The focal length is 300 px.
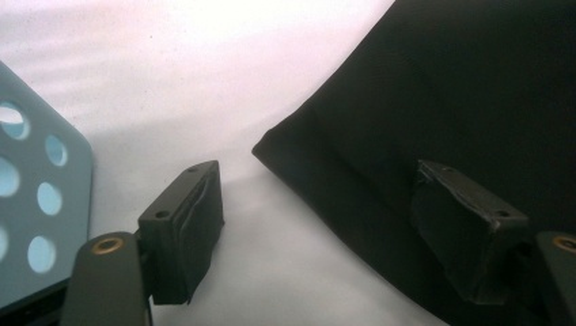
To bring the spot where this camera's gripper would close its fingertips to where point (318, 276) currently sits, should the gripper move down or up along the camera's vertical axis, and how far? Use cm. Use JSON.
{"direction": "down", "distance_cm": 3.0}

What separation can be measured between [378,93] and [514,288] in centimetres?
8.5

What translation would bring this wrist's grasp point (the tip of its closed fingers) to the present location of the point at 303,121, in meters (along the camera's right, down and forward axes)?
(-0.003, -0.025, 0.009)

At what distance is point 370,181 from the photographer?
0.311 feet

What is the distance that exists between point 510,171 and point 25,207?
0.456 feet

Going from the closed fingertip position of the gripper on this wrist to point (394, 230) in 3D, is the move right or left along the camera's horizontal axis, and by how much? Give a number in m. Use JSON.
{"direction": "right", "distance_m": 0.026}

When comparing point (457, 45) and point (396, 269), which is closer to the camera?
point (396, 269)

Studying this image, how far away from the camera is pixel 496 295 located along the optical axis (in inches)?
2.63

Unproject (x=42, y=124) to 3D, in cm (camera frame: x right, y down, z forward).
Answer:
(-6.8, -1.1, 8.0)

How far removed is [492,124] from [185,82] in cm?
12.2

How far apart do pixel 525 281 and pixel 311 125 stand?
0.082 metres

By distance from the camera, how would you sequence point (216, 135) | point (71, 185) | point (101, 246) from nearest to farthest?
1. point (101, 246)
2. point (71, 185)
3. point (216, 135)

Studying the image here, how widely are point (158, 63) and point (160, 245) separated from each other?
0.324 ft

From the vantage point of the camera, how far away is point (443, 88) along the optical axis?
0.374 ft

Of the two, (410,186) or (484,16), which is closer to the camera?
(410,186)

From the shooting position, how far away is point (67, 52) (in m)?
0.133

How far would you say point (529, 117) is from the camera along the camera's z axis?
106 mm

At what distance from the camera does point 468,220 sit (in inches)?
2.73

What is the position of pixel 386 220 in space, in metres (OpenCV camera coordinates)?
(0.032, 0.019, 0.096)

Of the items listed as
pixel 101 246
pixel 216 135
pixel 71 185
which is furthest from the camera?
pixel 216 135

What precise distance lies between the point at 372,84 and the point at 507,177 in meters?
0.061

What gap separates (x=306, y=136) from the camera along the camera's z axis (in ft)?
0.389

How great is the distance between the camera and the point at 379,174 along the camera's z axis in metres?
0.096

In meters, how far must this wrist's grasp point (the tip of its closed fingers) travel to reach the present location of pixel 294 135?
0.021

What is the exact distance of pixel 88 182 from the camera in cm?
10.1

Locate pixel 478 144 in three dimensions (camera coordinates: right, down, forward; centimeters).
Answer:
(6.6, -0.6, 10.2)

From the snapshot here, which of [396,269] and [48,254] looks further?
[396,269]
